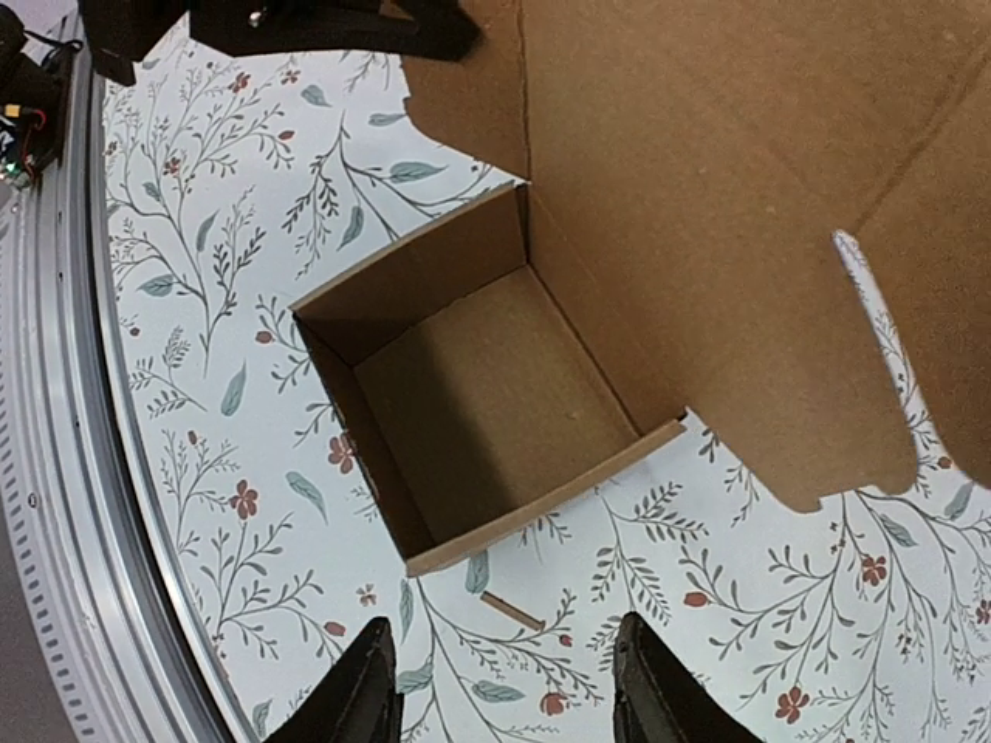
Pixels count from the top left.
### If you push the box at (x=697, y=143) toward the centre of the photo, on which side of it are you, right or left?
right

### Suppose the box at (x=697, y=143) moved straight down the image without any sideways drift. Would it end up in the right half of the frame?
yes

